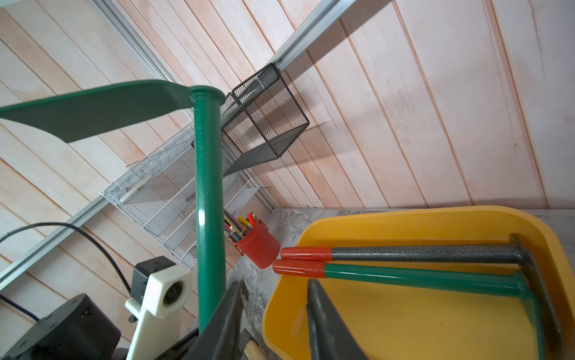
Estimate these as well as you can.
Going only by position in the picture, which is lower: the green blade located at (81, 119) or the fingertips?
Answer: the fingertips
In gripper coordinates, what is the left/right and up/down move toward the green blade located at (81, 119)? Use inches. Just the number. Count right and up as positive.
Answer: -5.7, 2.3
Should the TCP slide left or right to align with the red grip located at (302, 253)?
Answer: right
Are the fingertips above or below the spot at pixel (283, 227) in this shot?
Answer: below
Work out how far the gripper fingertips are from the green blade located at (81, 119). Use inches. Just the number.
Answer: 7.0
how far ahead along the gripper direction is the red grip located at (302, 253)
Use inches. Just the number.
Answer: 8.9
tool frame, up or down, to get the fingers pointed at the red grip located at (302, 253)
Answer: down
